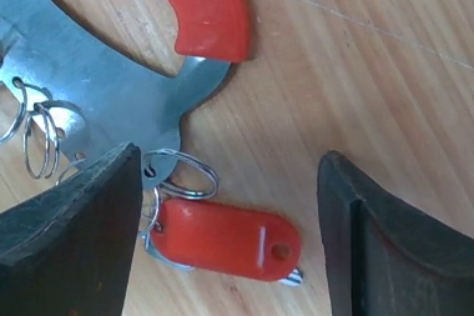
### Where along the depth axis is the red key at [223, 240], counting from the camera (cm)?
16.8 centimeters.

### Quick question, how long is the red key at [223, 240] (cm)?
4.8 centimeters.

